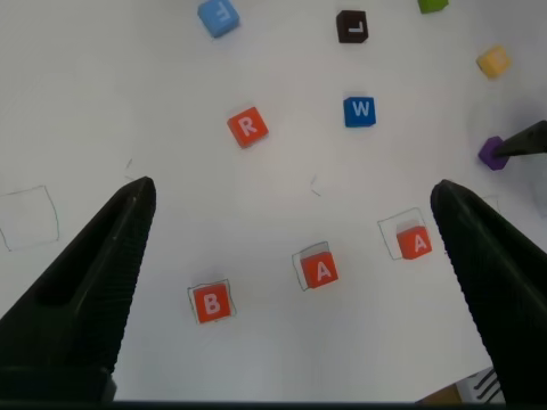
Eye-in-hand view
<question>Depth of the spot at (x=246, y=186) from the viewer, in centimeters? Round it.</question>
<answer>About 37 cm from the camera.</answer>
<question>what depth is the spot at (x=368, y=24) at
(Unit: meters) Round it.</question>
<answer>I'd say 0.42 m.</answer>
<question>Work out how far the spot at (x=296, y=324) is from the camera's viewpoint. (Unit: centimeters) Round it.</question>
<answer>Maybe 38 cm.</answer>
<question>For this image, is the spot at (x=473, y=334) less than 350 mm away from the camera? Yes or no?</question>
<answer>no</answer>
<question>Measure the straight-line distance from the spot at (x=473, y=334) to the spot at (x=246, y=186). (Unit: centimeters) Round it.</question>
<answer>Looks like 33 cm.</answer>
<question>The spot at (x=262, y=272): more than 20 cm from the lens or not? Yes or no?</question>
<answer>yes</answer>
